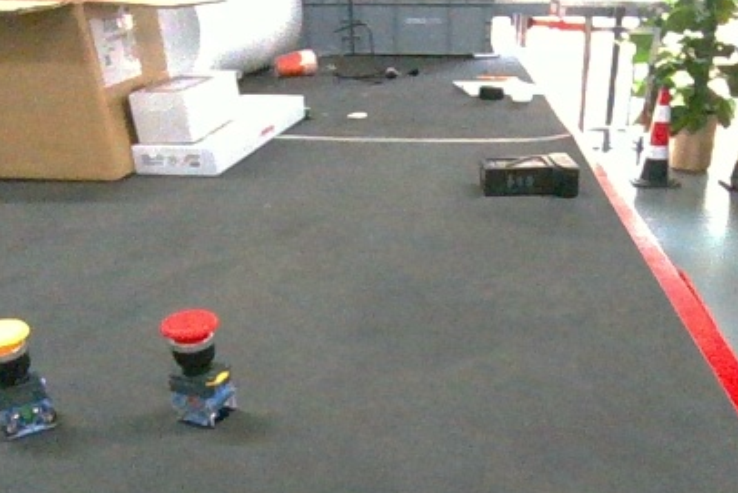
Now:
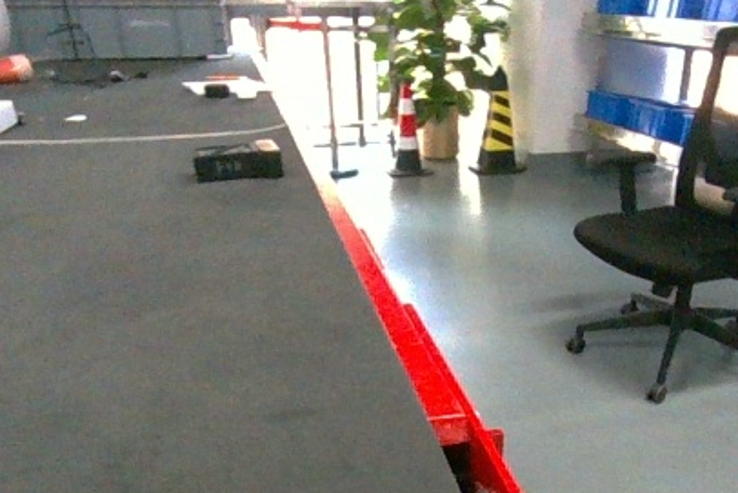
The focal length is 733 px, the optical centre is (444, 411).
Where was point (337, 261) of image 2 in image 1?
[658, 313]
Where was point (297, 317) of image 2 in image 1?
[625, 388]
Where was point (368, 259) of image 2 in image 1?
[697, 314]
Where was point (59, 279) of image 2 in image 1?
[351, 300]
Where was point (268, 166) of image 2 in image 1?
[563, 184]
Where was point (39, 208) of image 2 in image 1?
[327, 212]
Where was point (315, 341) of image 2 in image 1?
[655, 427]
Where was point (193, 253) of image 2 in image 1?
[491, 284]
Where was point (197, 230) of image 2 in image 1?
[491, 254]
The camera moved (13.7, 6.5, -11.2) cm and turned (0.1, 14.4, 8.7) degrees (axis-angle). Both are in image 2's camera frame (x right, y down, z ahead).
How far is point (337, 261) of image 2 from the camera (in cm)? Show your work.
Match in image 1: (658, 313)
Lens distortion: small
With the camera's turn undone = (658, 313) rotated by (-0.1, -14.4, -8.7) degrees = (452, 302)
Disparity in x = 452 - 337 = 115 px
Pixels from centre = 452 - 444 = 8 px
Depth = (focal length * move right - pixels from centre * move ahead) / disparity = (733 * 13.7 - 8 * (-11.2)) / 115 = (10042.1 - (-89.6)) / 115 = 10131.7 / 115 = 88.1 cm
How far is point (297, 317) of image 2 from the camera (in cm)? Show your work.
Match in image 1: (625, 388)
Lens distortion: small
With the camera's turn undone = (625, 388) rotated by (-0.1, -14.4, -8.7) degrees = (433, 377)
Disparity in x = 433 - 297 = 136 px
Pixels from centre = 433 - 444 = -11 px
Depth = (focal length * move right - pixels from centre * move ahead) / disparity = (733 * 13.7 - (-11) * (-11.2)) / 136 = (10042.1 - 123.2) / 136 = 9918.9 / 136 = 72.9 cm
